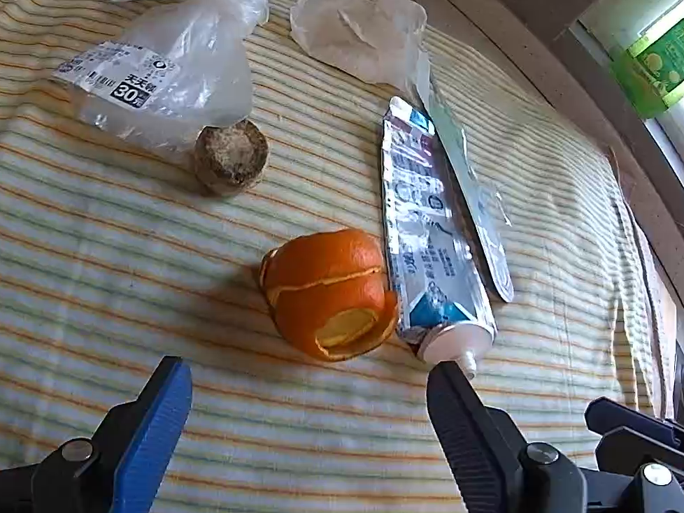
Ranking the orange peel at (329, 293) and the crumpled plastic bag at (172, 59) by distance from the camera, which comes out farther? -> the crumpled plastic bag
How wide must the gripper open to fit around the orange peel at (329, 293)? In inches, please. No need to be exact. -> ~2 in
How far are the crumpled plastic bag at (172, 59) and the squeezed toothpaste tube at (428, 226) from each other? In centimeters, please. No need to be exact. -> ~16 cm
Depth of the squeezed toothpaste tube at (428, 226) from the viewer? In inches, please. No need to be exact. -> ~9 in
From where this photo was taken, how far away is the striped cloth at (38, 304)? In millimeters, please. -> ~142 mm
